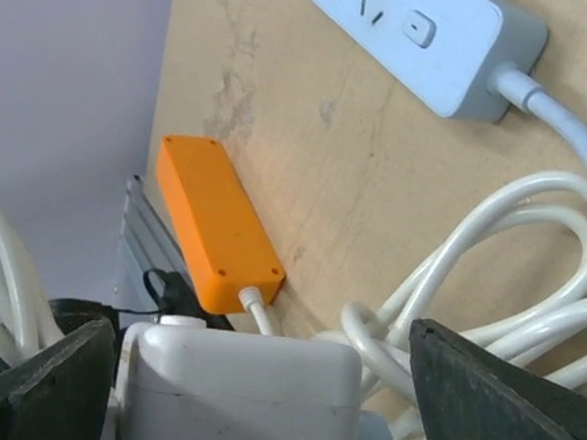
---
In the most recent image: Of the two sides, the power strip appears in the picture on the right.
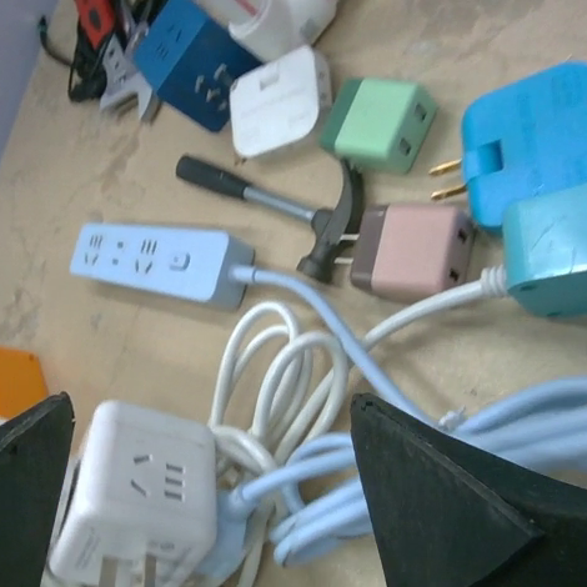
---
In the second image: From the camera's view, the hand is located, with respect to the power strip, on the right.
